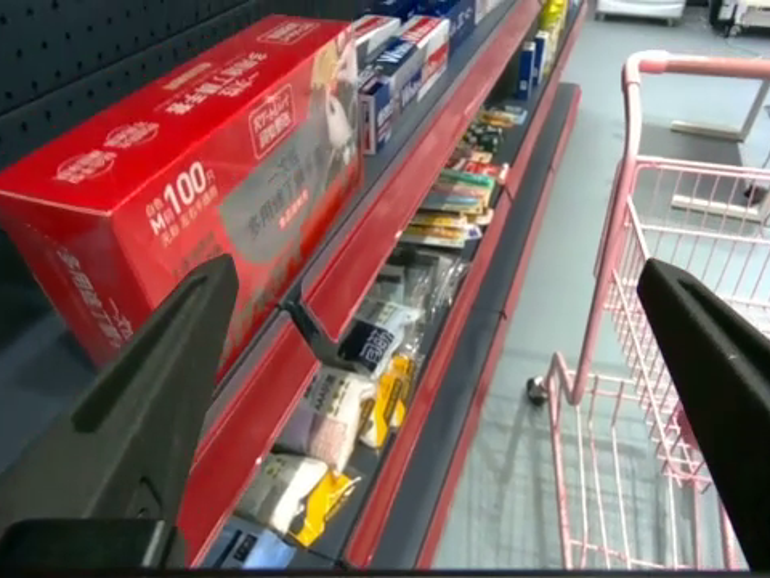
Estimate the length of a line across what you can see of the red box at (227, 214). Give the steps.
True span: about 12.8 cm
Edge pixels: (151, 84), (276, 297)
Apparent span = sqrt((276 - 151)^2 + (297 - 84)^2) = 247 px
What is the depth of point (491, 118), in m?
1.358
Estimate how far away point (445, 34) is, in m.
0.576
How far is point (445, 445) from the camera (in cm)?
110.7
